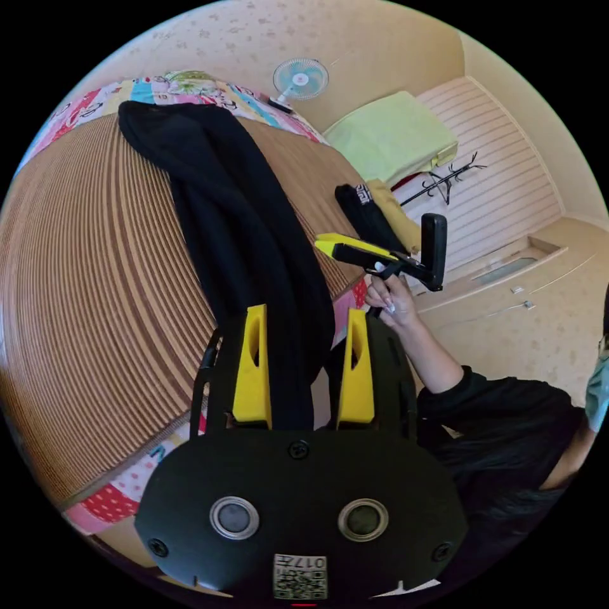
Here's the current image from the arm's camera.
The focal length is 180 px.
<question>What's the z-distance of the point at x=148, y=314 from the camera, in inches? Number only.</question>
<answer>8.4</answer>
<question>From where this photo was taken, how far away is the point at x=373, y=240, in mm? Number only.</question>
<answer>755</answer>
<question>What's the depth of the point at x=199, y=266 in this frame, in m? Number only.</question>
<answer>0.265</answer>
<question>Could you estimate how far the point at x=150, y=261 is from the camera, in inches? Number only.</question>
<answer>9.1</answer>
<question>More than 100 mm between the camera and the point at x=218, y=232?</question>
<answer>yes</answer>
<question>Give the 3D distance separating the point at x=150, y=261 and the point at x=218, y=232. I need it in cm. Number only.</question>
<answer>13.5</answer>
